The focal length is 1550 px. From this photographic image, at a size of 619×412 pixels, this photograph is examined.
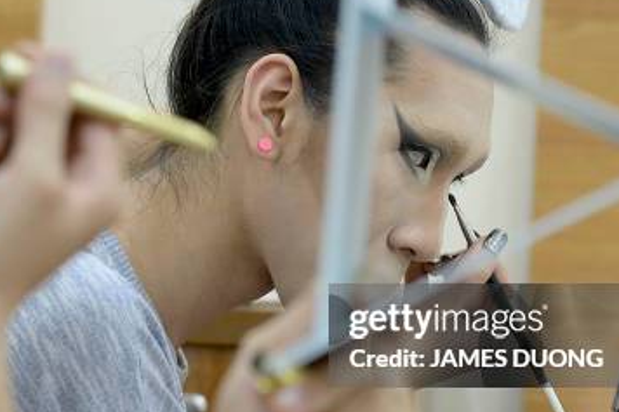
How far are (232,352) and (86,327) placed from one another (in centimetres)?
128

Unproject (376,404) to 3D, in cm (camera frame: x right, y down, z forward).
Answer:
(3, 8, 59)

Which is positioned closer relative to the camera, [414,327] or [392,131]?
[414,327]

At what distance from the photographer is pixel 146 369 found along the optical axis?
3.45ft

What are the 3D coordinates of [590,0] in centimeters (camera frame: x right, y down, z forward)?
(47, -34, 260)

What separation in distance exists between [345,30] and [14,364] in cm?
54

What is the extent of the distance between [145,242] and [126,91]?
1.39 meters

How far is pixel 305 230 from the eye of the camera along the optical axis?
1.12 metres

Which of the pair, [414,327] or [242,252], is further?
[242,252]

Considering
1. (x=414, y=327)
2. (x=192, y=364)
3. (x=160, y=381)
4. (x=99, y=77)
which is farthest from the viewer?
(x=99, y=77)

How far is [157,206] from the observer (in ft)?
3.82

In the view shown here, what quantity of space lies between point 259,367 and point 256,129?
2.05ft

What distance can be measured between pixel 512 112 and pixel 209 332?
2.37 ft

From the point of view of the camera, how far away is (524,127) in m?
2.65

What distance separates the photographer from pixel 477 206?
265 cm

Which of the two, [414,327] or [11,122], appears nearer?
[11,122]

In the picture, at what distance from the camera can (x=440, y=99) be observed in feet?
3.60

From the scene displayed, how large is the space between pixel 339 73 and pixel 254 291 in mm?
729

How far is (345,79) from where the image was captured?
47 centimetres

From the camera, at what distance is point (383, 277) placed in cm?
101

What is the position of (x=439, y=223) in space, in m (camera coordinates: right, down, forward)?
(0.09, 0.01, 1.12)

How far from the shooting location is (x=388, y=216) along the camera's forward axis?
107cm

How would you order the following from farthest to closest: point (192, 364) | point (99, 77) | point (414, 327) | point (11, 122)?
point (99, 77)
point (192, 364)
point (414, 327)
point (11, 122)
